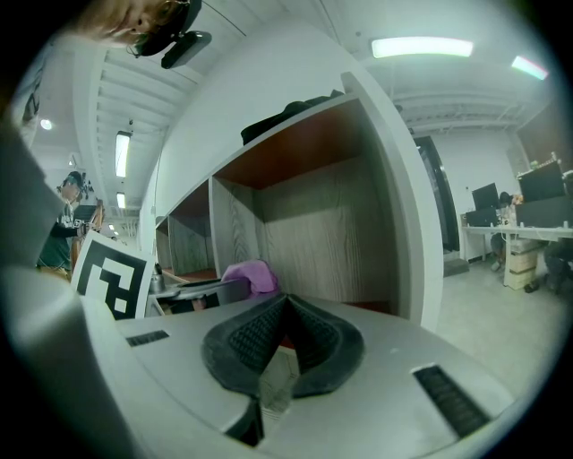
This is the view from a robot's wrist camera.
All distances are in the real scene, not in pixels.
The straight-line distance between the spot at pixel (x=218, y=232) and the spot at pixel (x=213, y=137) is 51.6 cm.
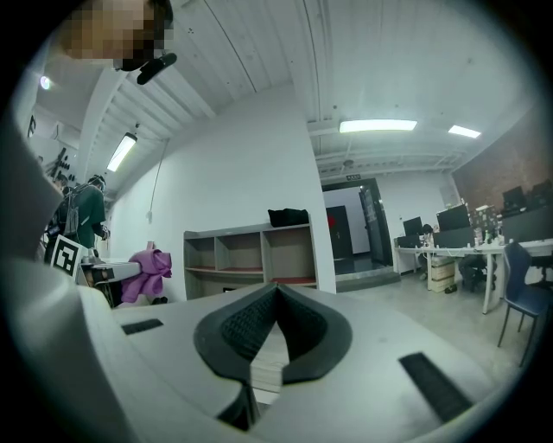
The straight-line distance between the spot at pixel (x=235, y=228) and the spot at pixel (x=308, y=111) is 186.0 cm.
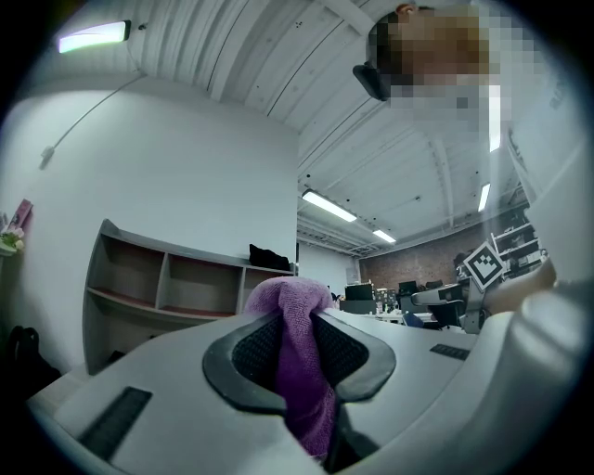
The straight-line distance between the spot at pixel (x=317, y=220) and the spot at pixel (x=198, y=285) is 308.4 cm.
